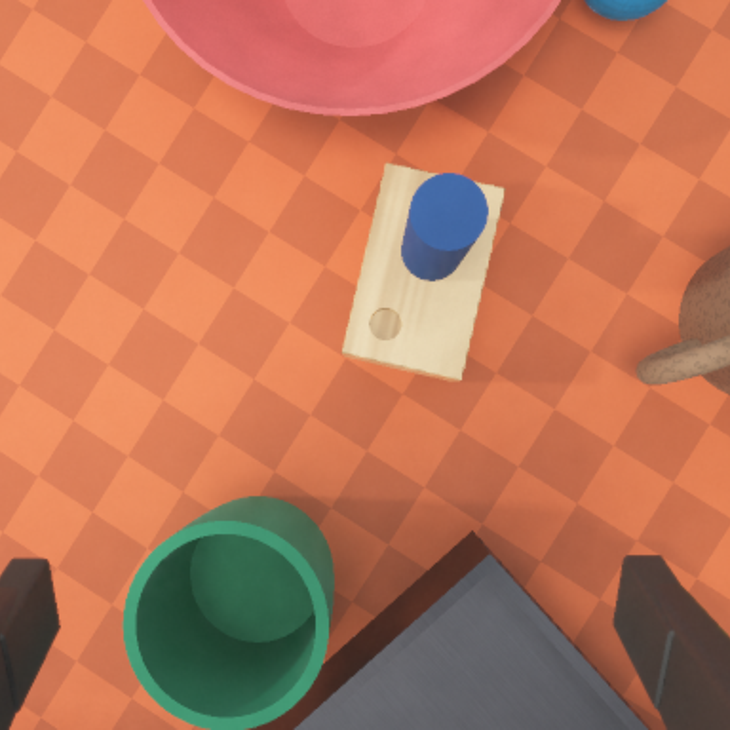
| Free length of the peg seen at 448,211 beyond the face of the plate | 6 centimetres |
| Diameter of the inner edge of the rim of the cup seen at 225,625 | 6 centimetres |
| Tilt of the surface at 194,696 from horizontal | 90 degrees |
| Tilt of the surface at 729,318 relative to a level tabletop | 88 degrees |
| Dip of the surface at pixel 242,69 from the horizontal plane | 56 degrees |
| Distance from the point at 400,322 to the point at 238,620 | 15 centimetres |
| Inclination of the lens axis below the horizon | 88 degrees |
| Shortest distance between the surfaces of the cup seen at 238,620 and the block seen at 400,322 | 7 centimetres |
